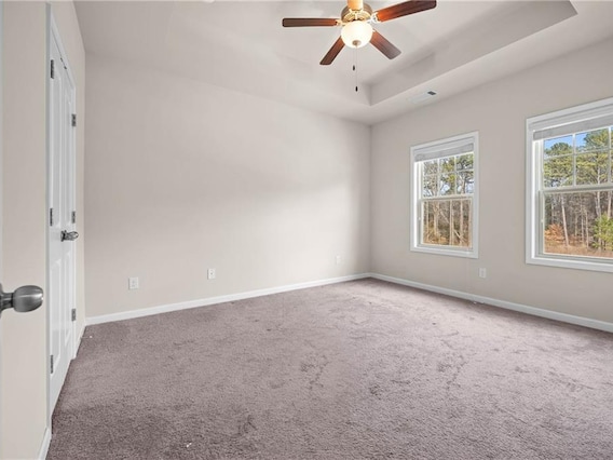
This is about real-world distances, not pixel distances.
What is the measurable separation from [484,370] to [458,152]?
2.95 m

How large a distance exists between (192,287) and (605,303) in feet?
13.9

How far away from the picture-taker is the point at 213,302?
155 inches

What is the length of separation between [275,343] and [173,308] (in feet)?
5.11

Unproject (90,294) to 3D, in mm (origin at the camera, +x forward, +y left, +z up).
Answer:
(3218, 2110, -627)

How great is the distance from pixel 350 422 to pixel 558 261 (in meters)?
2.94

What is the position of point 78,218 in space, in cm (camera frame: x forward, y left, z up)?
(277, 191, 10)

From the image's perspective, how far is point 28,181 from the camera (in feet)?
4.32

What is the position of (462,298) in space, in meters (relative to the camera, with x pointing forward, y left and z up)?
(4.08, -2.03, -0.89)

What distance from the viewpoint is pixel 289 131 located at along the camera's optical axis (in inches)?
180

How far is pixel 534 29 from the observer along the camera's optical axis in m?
2.78

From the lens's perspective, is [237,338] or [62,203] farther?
[237,338]

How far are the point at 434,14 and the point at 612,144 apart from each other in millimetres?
2106

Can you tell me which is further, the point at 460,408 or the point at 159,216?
the point at 159,216

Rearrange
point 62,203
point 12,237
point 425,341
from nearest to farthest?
point 12,237, point 62,203, point 425,341

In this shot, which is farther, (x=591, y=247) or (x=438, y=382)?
(x=591, y=247)

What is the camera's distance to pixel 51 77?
68.9 inches

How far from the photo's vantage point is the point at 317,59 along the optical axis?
3.92 meters

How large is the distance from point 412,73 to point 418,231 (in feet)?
7.19

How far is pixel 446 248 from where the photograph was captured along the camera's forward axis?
4398 millimetres

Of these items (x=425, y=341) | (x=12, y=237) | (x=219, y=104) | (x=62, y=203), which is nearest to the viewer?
(x=12, y=237)

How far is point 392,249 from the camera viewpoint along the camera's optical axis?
5149 mm

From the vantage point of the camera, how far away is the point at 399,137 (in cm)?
497
